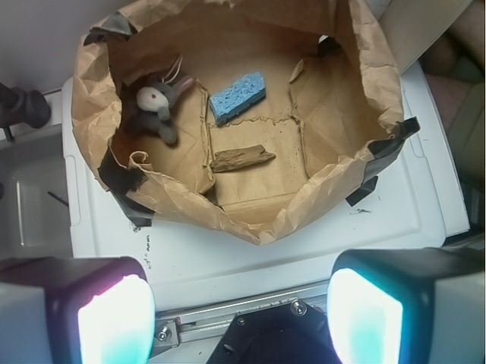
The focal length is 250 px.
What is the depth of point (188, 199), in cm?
15.7
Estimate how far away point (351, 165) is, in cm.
16.4
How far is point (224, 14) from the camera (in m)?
0.246
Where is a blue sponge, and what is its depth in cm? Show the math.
Pixel: (245, 92)
Opposite edges: (213, 112), (263, 81)
Apparent span = √((263 - 213)² + (112 - 81)²) = 59 px
Physical span ≈ 6.6 cm
Distance = focal length × physical span / apparent span = 250 × 6.6 / 59 = 28.0 cm
